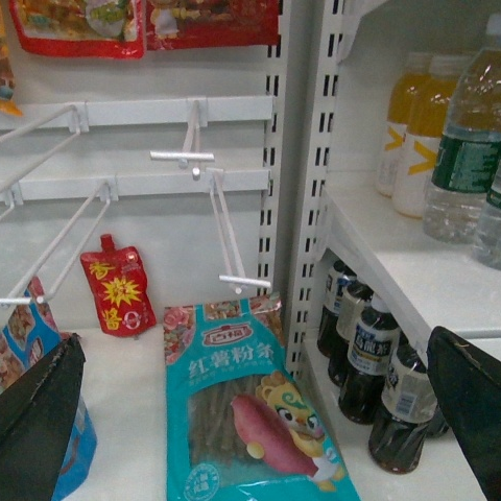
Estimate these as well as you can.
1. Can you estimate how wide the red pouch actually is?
91 mm
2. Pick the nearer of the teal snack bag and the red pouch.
the teal snack bag
